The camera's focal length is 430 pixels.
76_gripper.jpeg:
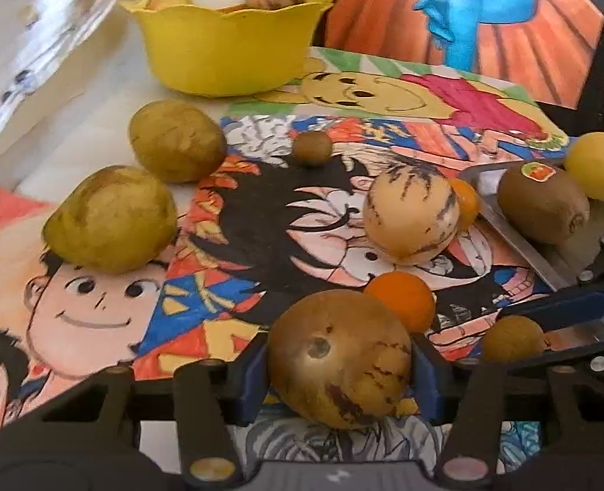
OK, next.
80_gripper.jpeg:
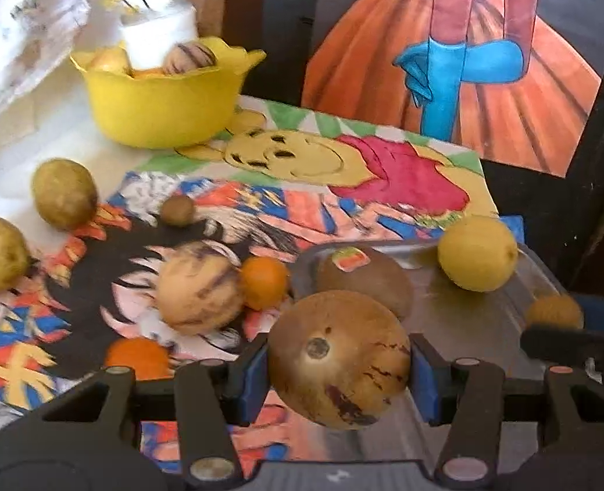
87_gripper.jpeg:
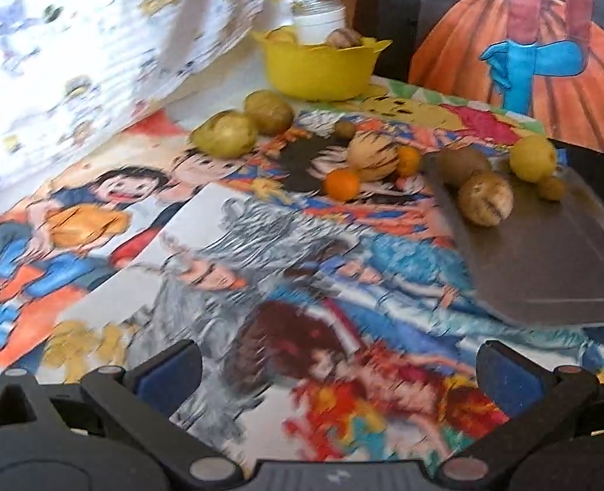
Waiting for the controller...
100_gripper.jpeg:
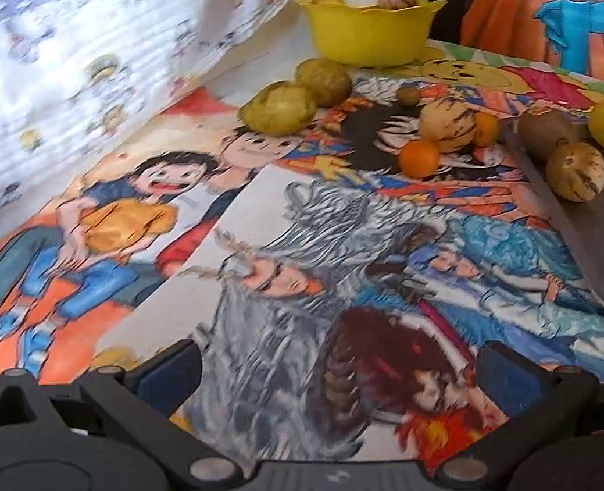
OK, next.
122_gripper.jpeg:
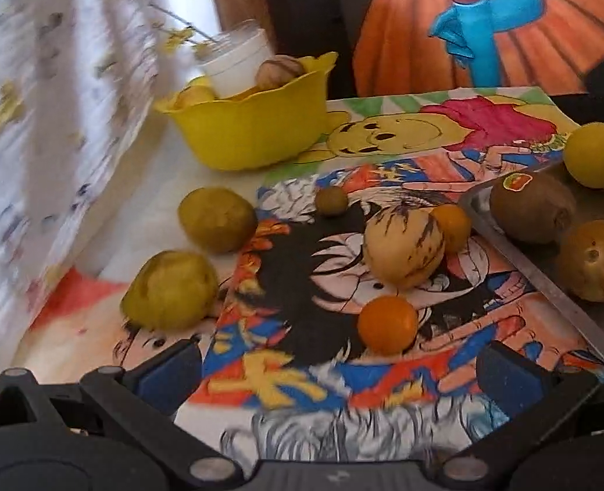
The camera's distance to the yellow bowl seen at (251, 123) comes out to 42.0 cm.
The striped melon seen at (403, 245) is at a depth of 24.5 cm.
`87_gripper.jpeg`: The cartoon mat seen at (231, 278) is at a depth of 28.8 cm.
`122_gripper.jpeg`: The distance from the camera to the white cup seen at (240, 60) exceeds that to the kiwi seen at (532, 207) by 16.6 cm.
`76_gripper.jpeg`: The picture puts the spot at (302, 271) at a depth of 21.8 cm.
